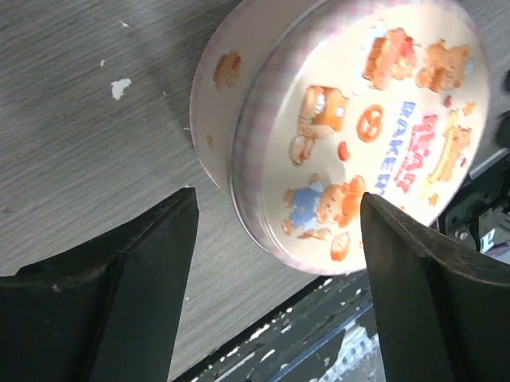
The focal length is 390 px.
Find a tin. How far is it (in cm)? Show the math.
Location: (353, 102)
Edges: (228, 185), (472, 21)
Size in pixels = √((472 - 228)² + (185 - 21)²) = 294 px
Real size ≈ 12.0 cm
Depth = focal length · real size / size in pixels = 390 · 12.0 / 294 = 15.9 cm
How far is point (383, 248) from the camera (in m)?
0.115
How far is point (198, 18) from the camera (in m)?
0.177
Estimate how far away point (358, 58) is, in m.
0.141
